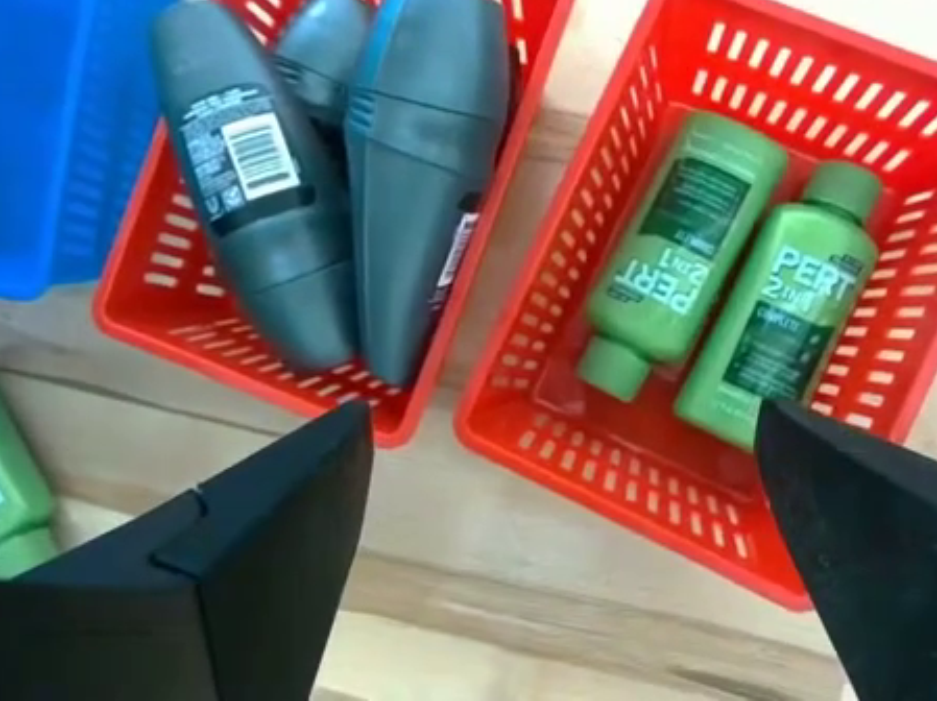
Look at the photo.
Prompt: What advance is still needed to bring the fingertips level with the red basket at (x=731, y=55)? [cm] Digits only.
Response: 13.6

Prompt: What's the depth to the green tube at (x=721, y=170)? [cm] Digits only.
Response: 22.0

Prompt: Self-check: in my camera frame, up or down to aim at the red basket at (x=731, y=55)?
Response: up

